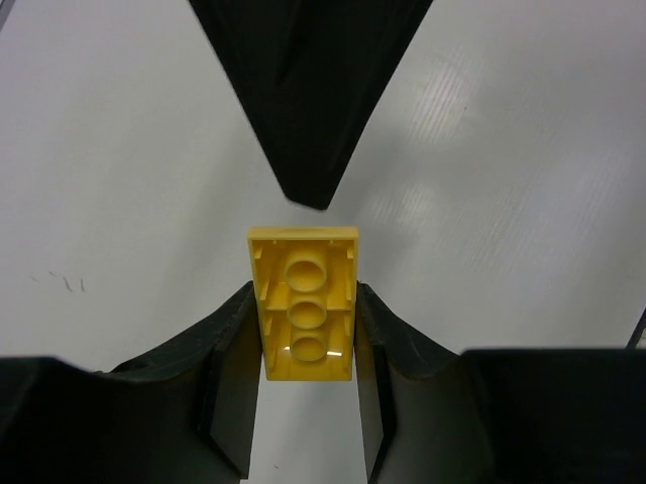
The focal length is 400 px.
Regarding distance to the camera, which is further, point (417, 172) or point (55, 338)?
point (55, 338)

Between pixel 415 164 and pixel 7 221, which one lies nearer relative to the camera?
pixel 415 164

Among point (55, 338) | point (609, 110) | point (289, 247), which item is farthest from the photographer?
point (55, 338)

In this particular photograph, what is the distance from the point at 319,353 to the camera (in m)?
0.136

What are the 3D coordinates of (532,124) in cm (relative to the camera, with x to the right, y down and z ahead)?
(17.7, -10.2, 33.8)

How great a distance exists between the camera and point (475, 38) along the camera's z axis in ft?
1.153

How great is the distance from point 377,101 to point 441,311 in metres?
0.273

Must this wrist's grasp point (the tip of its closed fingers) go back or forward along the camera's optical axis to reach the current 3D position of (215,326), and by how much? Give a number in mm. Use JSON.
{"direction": "back", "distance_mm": 50}

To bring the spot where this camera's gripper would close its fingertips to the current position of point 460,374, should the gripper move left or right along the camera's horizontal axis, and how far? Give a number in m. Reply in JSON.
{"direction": "right", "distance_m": 0.020}

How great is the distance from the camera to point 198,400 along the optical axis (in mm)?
70

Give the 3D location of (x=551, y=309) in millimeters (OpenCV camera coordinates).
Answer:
(186, 55, 325)

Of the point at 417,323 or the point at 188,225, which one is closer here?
the point at 417,323

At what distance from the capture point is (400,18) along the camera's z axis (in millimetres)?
85

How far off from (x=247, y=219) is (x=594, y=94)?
32.1 cm

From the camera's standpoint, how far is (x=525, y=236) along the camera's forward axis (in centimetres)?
33.3

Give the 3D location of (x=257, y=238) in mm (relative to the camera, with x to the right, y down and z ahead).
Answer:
(-20, -1, 116)

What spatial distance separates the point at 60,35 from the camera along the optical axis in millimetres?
423

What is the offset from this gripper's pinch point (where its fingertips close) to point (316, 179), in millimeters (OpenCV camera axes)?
(4, -35, -44)

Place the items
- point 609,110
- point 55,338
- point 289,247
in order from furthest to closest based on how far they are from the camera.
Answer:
point 55,338 > point 609,110 > point 289,247

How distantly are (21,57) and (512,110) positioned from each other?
0.509 metres

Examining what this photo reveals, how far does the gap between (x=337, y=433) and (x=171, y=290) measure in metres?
0.204

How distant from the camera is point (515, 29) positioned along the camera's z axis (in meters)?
0.347

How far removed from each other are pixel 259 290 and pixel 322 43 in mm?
73

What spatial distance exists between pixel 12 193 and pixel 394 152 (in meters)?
0.401

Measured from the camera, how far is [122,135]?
0.401 meters

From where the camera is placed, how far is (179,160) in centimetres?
38.9

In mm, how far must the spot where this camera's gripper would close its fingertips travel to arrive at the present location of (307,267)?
25
